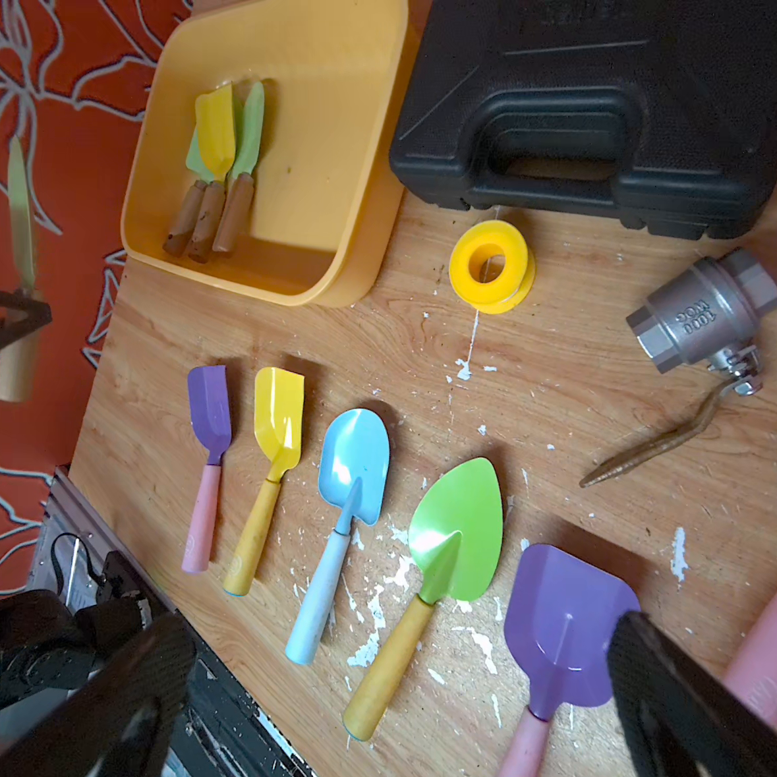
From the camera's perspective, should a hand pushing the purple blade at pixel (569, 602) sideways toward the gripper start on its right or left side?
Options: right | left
right
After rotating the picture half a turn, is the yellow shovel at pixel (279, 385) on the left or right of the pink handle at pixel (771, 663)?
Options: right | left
right
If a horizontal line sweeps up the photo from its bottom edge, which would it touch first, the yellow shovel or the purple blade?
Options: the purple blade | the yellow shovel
the purple blade
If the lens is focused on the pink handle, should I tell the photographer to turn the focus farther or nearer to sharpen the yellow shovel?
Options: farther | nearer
farther
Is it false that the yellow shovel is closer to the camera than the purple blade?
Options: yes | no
yes
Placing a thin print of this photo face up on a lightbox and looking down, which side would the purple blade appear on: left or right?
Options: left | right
right
